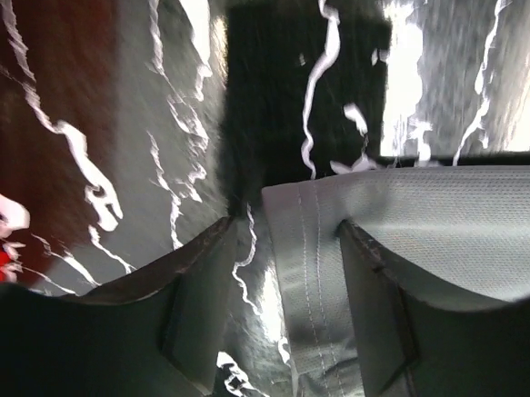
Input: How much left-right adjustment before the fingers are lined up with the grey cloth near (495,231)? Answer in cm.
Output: Just about 8.6 centimeters right.
